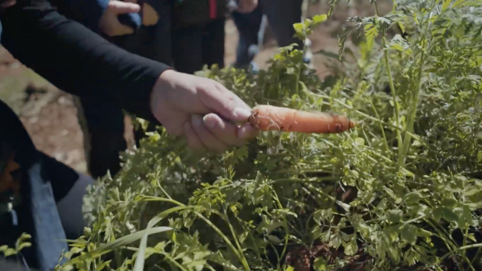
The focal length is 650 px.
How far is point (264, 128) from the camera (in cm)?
79.3
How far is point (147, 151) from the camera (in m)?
0.875
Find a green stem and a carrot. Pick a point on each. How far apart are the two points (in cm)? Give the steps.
Green stem: at (412, 109), depth ≈ 80.0 cm
Carrot: at (297, 120), depth ≈ 79.3 cm
Offset in the image plane ≈ 14.4 cm
Depth offset = 80.0 − 79.3 = 0.7 cm
Straight-line distance = √(offset in the image plane² + depth offset²) = √(14.4² + 0.7²) = 14.4 cm
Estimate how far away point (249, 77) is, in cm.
94.4
